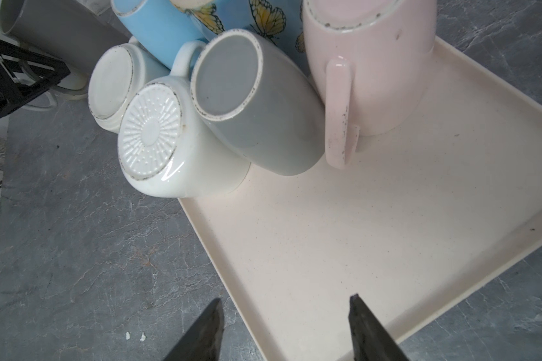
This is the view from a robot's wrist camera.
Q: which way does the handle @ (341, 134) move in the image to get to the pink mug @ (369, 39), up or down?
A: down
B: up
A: B
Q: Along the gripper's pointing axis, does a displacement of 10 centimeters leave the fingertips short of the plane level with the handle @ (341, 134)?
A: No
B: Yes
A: A
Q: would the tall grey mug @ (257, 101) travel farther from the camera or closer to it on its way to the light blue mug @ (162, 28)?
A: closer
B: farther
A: B
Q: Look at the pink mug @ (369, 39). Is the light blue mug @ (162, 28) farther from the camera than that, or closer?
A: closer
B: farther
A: B
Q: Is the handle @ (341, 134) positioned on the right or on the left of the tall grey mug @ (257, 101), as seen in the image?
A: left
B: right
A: B
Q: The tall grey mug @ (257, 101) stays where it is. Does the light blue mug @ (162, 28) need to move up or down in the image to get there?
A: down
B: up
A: A
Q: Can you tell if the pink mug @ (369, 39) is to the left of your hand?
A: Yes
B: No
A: B
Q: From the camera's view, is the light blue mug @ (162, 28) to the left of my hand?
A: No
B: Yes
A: B
